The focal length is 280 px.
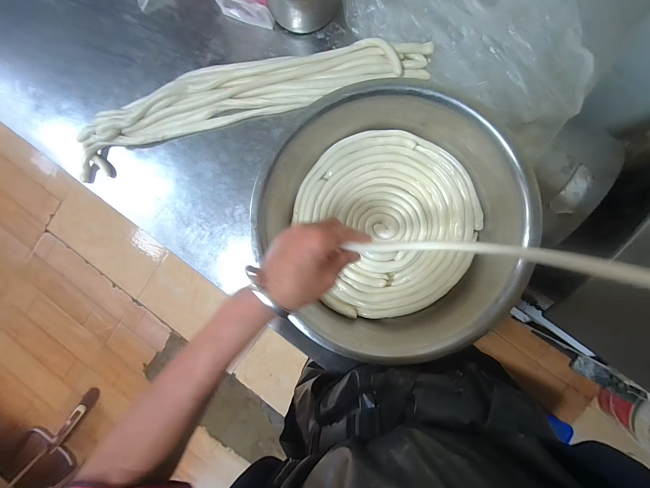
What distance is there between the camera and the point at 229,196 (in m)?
0.50

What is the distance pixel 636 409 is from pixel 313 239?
4.952 ft

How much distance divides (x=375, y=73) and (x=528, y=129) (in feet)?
0.84

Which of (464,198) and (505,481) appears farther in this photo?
(464,198)

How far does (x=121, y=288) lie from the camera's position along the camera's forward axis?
142.1 cm

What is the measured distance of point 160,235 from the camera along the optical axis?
20.55 inches

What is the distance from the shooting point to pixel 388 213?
0.42 m

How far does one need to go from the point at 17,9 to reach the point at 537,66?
0.94 meters

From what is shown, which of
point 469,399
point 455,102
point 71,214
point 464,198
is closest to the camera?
point 469,399

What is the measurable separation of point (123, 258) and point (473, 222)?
1562mm

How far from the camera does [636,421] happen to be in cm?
103.0

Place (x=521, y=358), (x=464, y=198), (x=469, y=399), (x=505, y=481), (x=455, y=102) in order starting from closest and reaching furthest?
(x=505, y=481) < (x=469, y=399) < (x=455, y=102) < (x=464, y=198) < (x=521, y=358)

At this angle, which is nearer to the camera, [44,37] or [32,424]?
[44,37]

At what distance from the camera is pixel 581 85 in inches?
16.47

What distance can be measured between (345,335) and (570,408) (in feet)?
4.74

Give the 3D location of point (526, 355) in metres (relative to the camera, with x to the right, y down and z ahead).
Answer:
(0.887, 0.491, 1.237)

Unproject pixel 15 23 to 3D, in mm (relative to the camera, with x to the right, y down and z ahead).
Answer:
(-610, -434, 552)

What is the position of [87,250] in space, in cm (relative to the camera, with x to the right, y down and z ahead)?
(-121.2, 3.3, 143.3)

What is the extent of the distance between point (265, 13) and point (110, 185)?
16.29 inches

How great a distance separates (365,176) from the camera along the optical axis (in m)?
0.44

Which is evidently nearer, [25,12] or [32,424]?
[25,12]

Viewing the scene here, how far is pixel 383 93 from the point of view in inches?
14.04

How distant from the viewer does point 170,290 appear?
4.664ft
